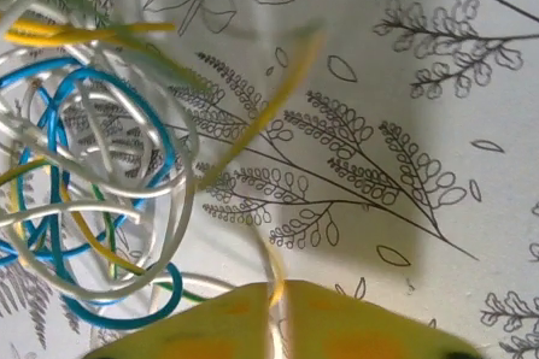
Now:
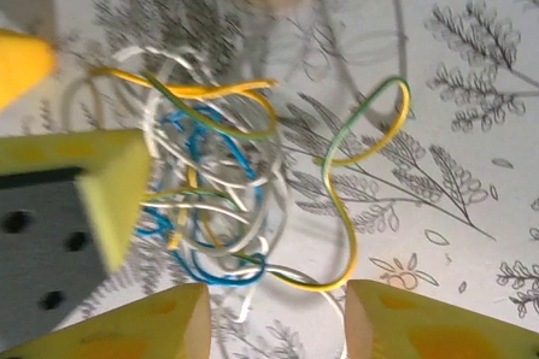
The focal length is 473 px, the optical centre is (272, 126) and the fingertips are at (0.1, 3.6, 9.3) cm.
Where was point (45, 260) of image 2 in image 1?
out of view
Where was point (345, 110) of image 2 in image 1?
[259, 73]
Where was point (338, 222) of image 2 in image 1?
[257, 233]
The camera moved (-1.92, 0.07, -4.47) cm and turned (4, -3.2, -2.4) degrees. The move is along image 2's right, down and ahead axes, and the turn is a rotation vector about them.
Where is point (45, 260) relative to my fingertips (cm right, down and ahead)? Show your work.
Same point in image 1: out of view, so can't triangulate
Depth by eye ≈ 11.4 cm
Right of the camera = (x − centre x) × depth ÷ focal length = (45 − 272) × 11.4 ÷ 473 = -5.5 cm
Down from the camera = (y − centre y) × depth ÷ focal length = (260 − 126) × 11.4 ÷ 473 = 3.2 cm
Offset = (right, down, depth) − fingertips = (-5.5, 3.2, 11.4) − (0.1, 3.6, 9.3) = (-5.6, -0.4, 2.1) cm
Between the fingers? no
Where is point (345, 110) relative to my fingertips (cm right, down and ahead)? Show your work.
Same point in image 1: (259, 73)
Lens distortion: small
Corrected for the turn = (259, 73) rotated by (-4, 3.2, 2.4) degrees = (287, 106)
Shift in x = 287 − 345 = -58 px
Pixels from centre = 287 − 272 = 15 px
Depth = (focal length × move right − pixels from centre × move ahead) ÷ shift = (473 × (-1.92) − 15 × (-4.47)) ÷ (-58) = (-908.16 − (-67.05)) ÷ (-58) = -841.11 ÷ (-58) = 14.5 cm
Right of the camera = (x − centre x) × depth ÷ focal length = (345 − 272) × 14.5 ÷ 473 = 2.2 cm
Down from the camera = (y − centre y) × depth ÷ focal length = (110 − 126) × 14.5 ÷ 473 = -0.5 cm
Offset = (right, down, depth) − fingertips = (2.2, -0.5, 14.5) − (0.1, 3.6, 9.3) = (2.1, -4.1, 5.2) cm
Between the fingers? no
